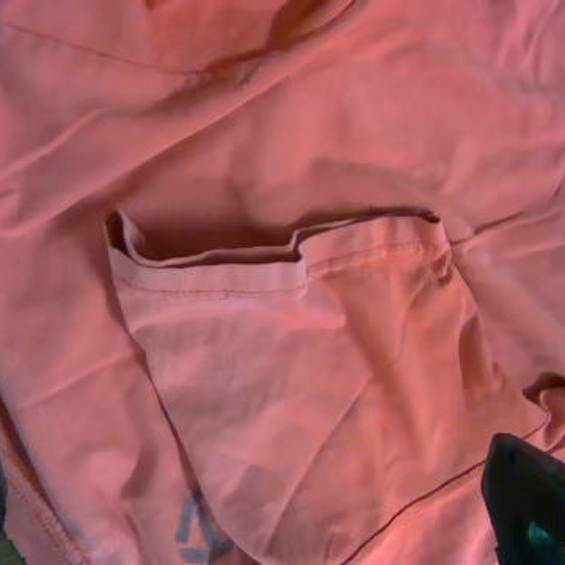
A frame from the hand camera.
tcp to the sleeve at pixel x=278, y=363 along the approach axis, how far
Approximately 12.7 cm
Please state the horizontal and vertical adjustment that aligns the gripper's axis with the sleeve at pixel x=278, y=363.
Right by 1.4 cm and down by 6.6 cm
